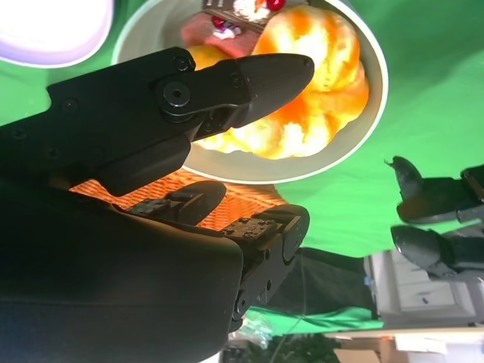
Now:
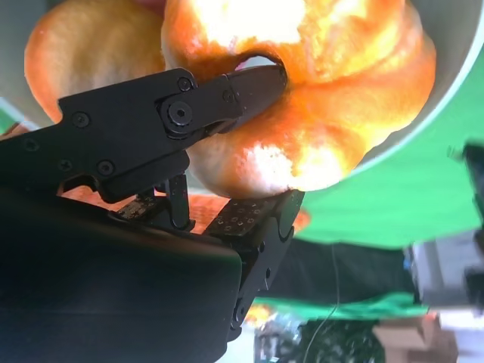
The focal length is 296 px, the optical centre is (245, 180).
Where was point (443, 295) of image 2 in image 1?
[399, 317]
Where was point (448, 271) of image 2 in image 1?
[405, 295]
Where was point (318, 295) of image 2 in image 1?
[286, 304]
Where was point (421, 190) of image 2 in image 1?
[374, 201]
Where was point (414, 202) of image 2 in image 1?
[370, 212]
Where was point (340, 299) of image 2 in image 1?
[306, 310]
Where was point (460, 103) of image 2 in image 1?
[398, 134]
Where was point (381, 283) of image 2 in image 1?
[343, 296]
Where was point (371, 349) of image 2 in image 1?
out of view
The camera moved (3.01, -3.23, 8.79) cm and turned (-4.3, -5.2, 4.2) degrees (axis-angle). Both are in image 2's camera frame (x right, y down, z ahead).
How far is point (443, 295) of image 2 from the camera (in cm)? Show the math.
Same point in image 1: (399, 317)
Lens distortion: small
Corrected for the turn = (399, 317) rotated by (4.3, 5.2, -4.2) degrees = (439, 285)
Parallax in y = 285 - 295 = -10 px
Pixels from centre = 285 - 180 = 105 px
Depth = (focal length × move down - pixels from centre × move ahead) / parallax = (296 × (-3.23) - 105 × 8.79) / (-10) = (-956.08 - 922.95) / (-10) = -1879.03 / (-10) = 187.9 cm
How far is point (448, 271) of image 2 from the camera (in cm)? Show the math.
Same point in image 1: (405, 295)
Lens distortion: small
Corrected for the turn = (405, 295) rotated by (4.3, 5.2, -4.2) degrees = (445, 263)
Parallax in y = 263 - 271 = -8 px, too small to triangulate
Depth by eye ≈ 190.3 cm
